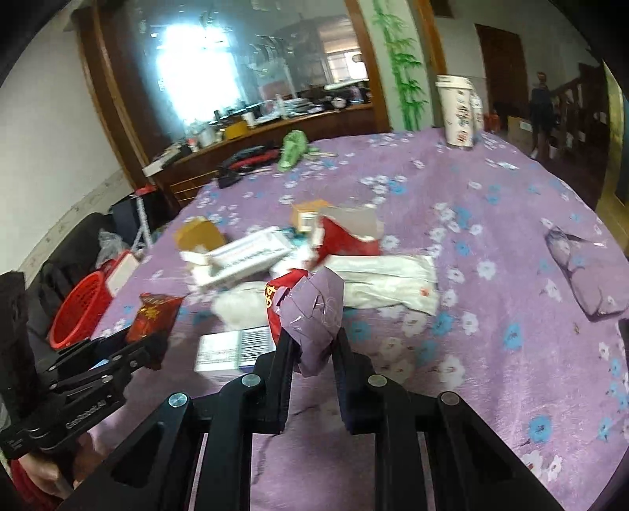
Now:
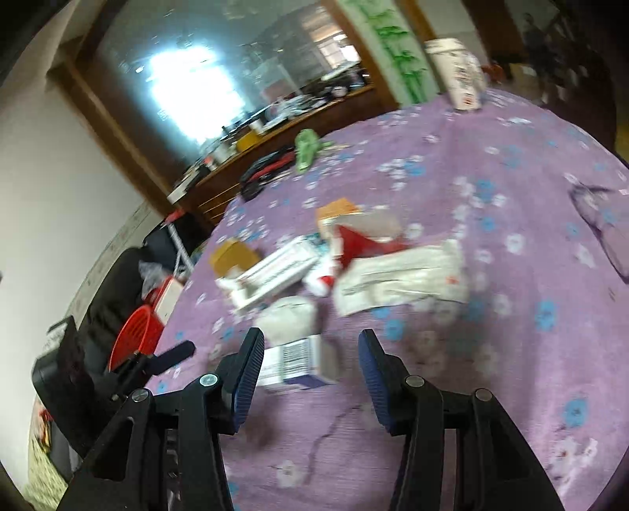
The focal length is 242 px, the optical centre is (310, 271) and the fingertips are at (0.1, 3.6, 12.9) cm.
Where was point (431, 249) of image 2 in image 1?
[407, 259]
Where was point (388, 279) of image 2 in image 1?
[360, 281]
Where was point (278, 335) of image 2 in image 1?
[238, 319]
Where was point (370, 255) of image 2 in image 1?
[347, 254]
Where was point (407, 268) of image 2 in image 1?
[382, 273]
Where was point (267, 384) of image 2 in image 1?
[218, 369]
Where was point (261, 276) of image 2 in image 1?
[228, 257]
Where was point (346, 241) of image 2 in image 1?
[327, 235]
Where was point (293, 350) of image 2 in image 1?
[253, 336]
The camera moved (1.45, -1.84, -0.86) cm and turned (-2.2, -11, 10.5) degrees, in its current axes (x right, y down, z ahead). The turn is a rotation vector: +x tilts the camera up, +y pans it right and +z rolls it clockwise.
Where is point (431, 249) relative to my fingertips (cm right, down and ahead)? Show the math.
Same point in image 1: (407, 259)
Lens distortion: too large to triangulate
Estimated depth ≈ 19.6 cm
Right of the camera ≈ 10.8 cm
Down from the camera ≈ -2.0 cm
From the fingertips = (right, down, depth) − fingertips = (10.8, -2.0, 19.6) − (0.1, 3.6, 12.9) = (10.7, -5.6, 6.7) cm
Between the fingers? no
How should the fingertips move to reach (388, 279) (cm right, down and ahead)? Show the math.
Same point in image 1: (360, 281)
Lens distortion: too large to triangulate
Estimated depth ≈ 20.1 cm
Right of the camera ≈ 6.7 cm
Down from the camera ≈ 0.7 cm
From the fingertips = (right, down, depth) − fingertips = (6.7, 0.7, 20.1) − (0.1, 3.6, 12.9) = (6.6, -2.9, 7.2) cm
Between the fingers? no
